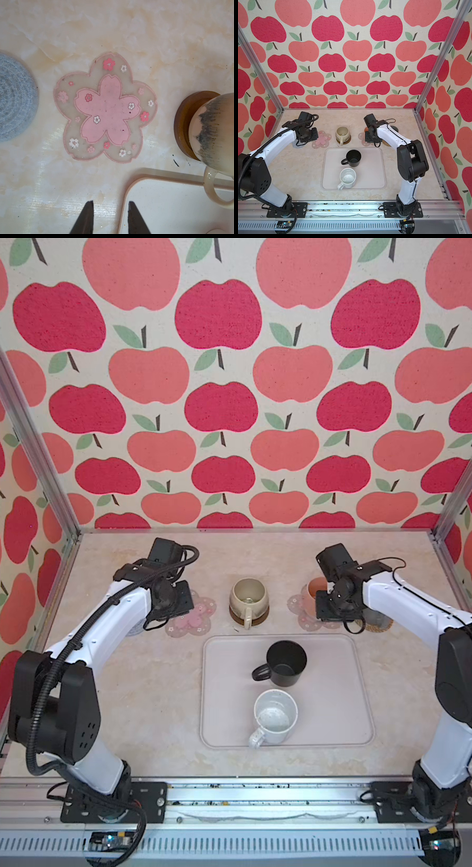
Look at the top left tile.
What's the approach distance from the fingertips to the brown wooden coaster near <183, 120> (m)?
It's 0.145 meters.
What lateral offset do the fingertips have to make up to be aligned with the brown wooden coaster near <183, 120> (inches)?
It comes to 4.7 inches right.
